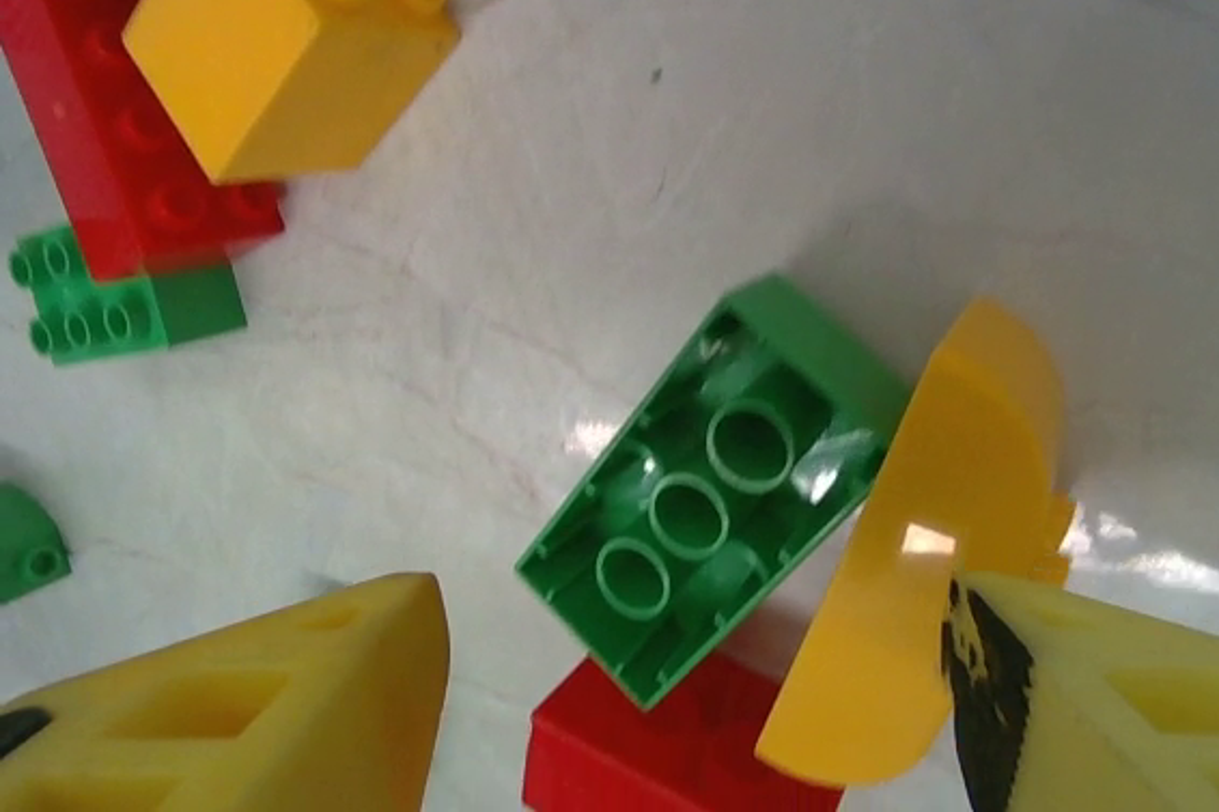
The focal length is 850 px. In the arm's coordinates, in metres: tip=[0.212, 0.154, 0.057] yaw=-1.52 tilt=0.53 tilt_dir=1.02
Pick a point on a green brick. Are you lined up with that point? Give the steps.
Green brick: at (748, 455)
Going straight down, the gripper lands at: (796, 499)
Offset right in the picture ≈ -0.007 m
Offset up in the picture ≈ 0.007 m
Picture right, in the arm's axes = (cos(yaw), sin(yaw)) = (cos(-1.52), sin(-1.52)) = (0.051, -0.999)
Picture up, in the arm's axes = (-sin(yaw), cos(yaw)) = (0.999, 0.051)
Move = offset right × picture right + offset up × picture up = -0.007 × (0.051, -0.999) + 0.007 × (0.999, 0.051) = (0.007, 0.007) m
New position = tip + move = (0.212, 0.154) + (0.007, 0.007) = (0.219, 0.161) m
Distance to move = √(0.007² + 0.007²) = 0.010 m
Lined up (within 0.02 m)? 0.010 < 0.02, so yes
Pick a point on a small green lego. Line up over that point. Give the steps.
Small green lego: at (35, 563)
Going straight down, the gripper lands at: (796, 499)
Offset right in the picture ≈ -0.241 m
Offset up in the picture ≈ -0.068 m
Picture right, in the arm's axes = (cos(yaw), sin(yaw)) = (cos(-1.52), sin(-1.52)) = (0.051, -0.999)
Picture up, in the arm's axes = (-sin(yaw), cos(yaw)) = (0.999, 0.051)
Move = offset right × picture right + offset up × picture up = -0.241 × (0.051, -0.999) + (-0.068) × (0.999, 0.051) = (-0.080, 0.237) m
New position = tip + move = (0.212, 0.154) + (-0.080, 0.237) = (0.132, 0.391) m
Distance to move = √((-0.080)² + 0.237²) = 0.250 m
Already lined up (within 0.02 m)? 0.250 ≥ 0.02, so no
